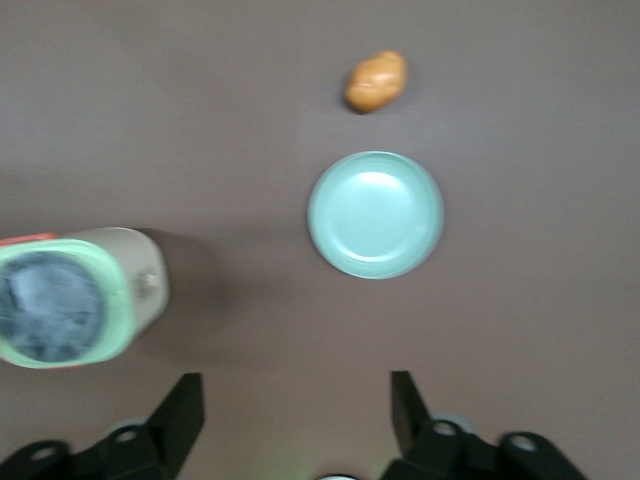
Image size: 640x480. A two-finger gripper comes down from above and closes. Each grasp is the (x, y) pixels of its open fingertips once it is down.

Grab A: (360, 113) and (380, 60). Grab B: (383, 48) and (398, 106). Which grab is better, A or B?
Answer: B

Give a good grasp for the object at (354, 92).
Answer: [[361, 57], [388, 111]]

